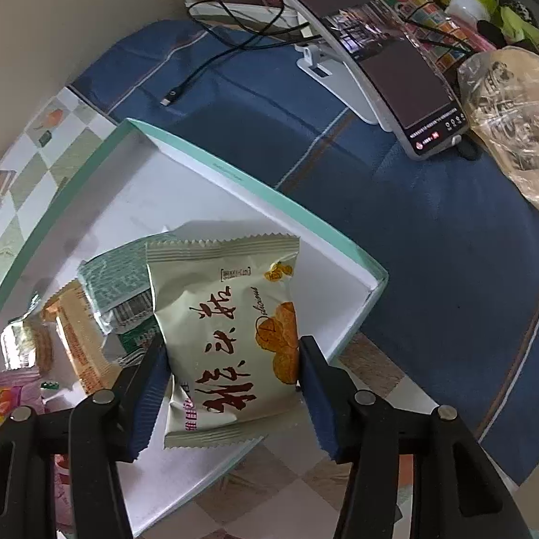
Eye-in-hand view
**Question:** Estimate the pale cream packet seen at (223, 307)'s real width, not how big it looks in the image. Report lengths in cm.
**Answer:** 5.0

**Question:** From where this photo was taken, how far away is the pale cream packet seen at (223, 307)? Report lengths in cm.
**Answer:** 11.0

